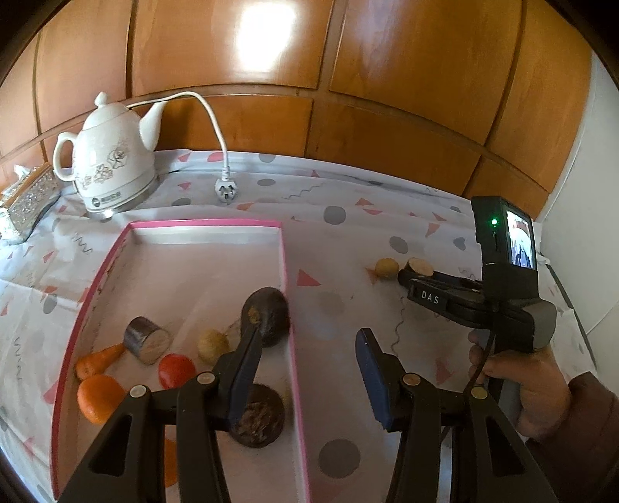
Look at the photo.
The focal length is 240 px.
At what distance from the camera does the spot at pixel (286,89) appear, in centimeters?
About 32.3 centimeters.
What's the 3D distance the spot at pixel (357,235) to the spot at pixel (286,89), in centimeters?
About 28.4 centimeters.
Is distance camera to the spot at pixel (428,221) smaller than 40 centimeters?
Yes.
